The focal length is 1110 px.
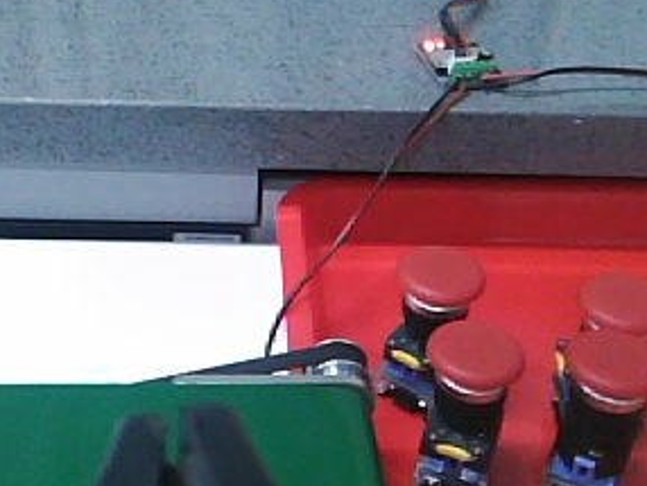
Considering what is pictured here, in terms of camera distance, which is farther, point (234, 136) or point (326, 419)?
point (234, 136)

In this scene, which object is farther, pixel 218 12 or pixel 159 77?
pixel 218 12

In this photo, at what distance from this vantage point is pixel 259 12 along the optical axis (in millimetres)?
659

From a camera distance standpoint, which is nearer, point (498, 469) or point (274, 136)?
point (498, 469)

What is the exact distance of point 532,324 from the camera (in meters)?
0.594

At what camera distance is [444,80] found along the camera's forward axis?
1.976 feet

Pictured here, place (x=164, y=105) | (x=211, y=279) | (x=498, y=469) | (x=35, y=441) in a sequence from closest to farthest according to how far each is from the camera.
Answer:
(x=35, y=441), (x=498, y=469), (x=164, y=105), (x=211, y=279)

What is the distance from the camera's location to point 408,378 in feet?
1.719

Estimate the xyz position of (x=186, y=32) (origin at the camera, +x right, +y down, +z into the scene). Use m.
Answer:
(-0.078, -0.121, 0.634)

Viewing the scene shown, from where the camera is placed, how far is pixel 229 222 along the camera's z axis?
64.0 centimetres

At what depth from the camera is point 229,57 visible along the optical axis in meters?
0.611

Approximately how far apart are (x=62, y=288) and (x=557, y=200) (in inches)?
10.73

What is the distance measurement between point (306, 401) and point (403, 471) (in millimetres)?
90

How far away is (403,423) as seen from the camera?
1.742 feet

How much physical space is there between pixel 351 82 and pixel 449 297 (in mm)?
157

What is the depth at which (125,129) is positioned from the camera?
57.1 centimetres

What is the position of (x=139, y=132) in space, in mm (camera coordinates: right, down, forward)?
(-96, -58, 573)

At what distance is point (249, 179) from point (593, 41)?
8.32 inches

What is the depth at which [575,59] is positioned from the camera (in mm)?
636

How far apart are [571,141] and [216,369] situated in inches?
9.46

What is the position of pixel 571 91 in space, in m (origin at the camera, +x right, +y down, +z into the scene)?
(0.128, -0.080, 0.605)

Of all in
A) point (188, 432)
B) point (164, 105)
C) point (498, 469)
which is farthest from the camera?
point (164, 105)

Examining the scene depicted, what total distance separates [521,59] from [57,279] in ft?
0.925
